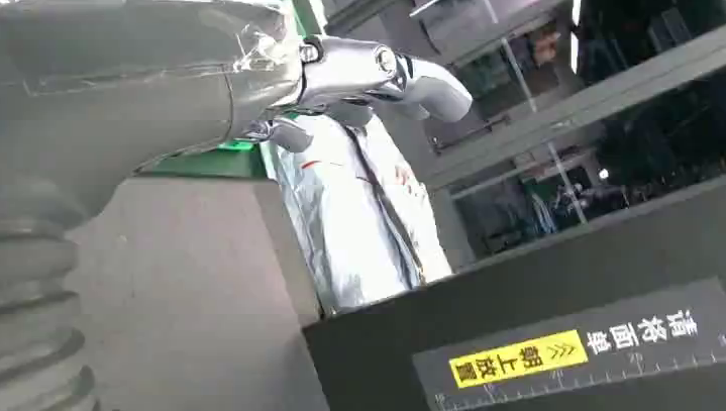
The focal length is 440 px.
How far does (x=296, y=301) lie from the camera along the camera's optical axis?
0.374 metres

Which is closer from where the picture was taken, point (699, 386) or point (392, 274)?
point (699, 386)

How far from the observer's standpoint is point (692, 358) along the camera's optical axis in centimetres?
24.8

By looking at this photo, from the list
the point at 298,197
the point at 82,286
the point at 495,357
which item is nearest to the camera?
the point at 82,286

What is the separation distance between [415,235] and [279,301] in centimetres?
21.8

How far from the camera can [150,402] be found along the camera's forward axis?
0.226m

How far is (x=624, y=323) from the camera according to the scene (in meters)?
0.263

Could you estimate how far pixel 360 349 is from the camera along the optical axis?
0.336 metres

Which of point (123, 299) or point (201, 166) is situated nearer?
point (123, 299)

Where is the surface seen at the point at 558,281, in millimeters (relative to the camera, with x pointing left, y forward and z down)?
(-125, 278, 48)

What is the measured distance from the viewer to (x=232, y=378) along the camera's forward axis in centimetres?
28.0

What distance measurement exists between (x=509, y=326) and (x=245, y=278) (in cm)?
19.4

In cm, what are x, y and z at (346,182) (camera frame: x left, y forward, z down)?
(1.8, 47.2, -2.5)

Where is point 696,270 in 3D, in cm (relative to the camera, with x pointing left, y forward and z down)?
(-18.9, 24.8, 3.7)

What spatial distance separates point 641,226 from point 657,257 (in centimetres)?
1.9

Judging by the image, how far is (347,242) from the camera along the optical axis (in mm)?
431

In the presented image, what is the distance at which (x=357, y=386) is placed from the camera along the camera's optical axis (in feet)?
1.103

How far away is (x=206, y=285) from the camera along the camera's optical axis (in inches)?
11.59

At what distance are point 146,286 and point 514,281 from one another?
23.1 centimetres

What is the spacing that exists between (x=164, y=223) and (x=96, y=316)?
80 mm

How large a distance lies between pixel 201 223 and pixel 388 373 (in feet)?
0.584

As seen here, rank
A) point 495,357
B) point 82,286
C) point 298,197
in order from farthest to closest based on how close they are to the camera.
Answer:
point 298,197, point 495,357, point 82,286
